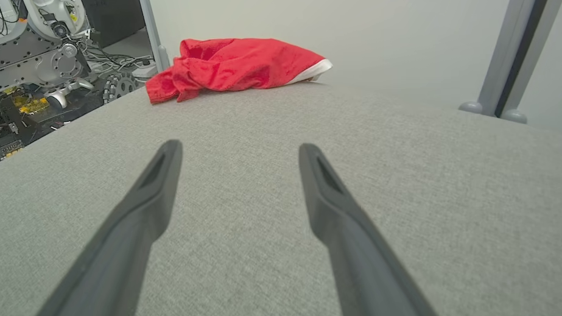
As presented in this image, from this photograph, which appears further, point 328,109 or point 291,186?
point 328,109

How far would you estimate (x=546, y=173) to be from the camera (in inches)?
10.74

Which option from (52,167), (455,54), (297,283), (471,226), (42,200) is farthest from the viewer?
(455,54)

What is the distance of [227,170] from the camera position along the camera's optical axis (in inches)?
11.04

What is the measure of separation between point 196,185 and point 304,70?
265 mm

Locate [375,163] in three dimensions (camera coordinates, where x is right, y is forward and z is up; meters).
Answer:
(0.084, 0.282, -0.004)

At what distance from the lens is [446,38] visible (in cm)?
57.8

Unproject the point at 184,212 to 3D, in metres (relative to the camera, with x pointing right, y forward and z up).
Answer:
(-0.080, 0.243, -0.045)

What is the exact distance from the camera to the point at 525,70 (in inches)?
21.60

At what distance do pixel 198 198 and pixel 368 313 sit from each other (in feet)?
0.690

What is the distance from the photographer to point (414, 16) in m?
0.584

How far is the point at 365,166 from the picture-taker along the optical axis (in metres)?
0.279

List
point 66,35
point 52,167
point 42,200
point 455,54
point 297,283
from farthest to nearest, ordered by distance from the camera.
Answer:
1. point 66,35
2. point 455,54
3. point 52,167
4. point 42,200
5. point 297,283

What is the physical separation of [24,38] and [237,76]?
749mm

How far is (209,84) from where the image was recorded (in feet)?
1.351

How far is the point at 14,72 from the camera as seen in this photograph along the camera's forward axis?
73.1 centimetres

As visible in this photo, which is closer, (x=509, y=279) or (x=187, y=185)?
(x=509, y=279)

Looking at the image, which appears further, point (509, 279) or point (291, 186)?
point (291, 186)

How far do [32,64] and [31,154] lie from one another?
667 mm

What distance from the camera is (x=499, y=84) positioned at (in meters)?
0.584

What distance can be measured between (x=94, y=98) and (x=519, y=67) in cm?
115.1

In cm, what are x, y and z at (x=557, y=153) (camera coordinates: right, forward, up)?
(25.5, 30.0, 0.4)

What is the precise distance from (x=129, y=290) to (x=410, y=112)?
0.366 metres
